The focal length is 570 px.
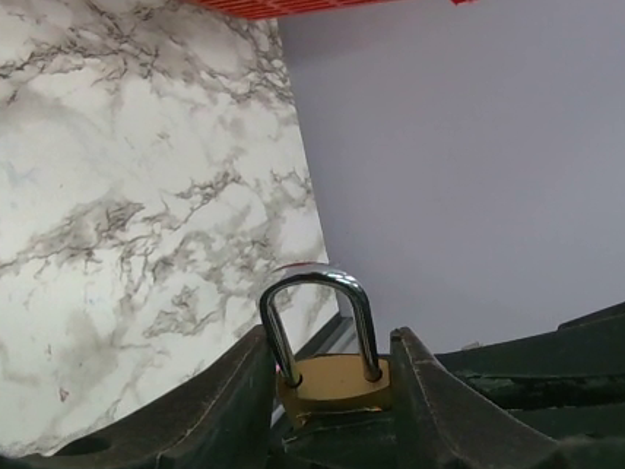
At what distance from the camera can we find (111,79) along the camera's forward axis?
44.6 cm

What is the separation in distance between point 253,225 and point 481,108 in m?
0.294

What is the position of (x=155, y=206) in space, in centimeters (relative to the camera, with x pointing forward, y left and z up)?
(47.1, 12.5, 2.2)

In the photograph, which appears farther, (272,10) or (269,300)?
(272,10)

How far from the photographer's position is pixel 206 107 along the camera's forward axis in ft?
1.792

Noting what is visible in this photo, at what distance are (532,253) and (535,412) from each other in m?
0.553

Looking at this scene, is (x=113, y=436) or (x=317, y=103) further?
(x=317, y=103)

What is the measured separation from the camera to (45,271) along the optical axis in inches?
14.78

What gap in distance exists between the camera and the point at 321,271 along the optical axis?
11.6cm

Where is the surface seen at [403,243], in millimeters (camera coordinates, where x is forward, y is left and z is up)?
(734, -118, -12)

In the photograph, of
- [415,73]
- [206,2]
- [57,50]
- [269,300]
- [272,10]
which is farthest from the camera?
[415,73]

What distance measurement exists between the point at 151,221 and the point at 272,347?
35.7 centimetres

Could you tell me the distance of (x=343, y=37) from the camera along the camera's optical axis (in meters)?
0.705

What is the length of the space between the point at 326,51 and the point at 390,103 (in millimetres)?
104

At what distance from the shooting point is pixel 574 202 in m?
0.631

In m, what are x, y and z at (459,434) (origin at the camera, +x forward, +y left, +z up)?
(0.077, -0.021, -0.028)

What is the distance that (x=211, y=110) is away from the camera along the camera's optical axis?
21.76 inches

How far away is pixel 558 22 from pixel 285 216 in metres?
0.360

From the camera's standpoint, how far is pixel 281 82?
0.679 m

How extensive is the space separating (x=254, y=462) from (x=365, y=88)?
25.68 inches

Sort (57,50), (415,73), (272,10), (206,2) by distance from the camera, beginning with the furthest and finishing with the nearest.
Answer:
(415,73) → (272,10) → (206,2) → (57,50)

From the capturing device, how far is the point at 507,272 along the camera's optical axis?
683 mm

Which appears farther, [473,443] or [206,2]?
[206,2]
